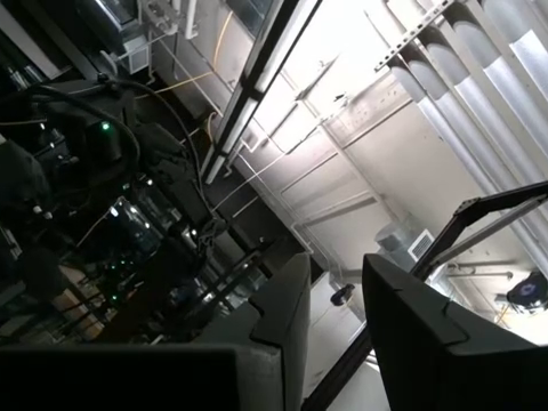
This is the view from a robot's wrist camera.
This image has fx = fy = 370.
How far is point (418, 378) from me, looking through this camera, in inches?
About 2.6 inches from the camera.

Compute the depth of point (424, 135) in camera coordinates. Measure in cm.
Estimated at 206.0 centimeters.

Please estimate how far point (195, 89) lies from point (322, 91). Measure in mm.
Just about 1884 millimeters.

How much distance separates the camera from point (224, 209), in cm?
Depth: 388.1 centimeters.

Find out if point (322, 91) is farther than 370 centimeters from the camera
No

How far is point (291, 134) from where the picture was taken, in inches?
About 120.4 inches from the camera.

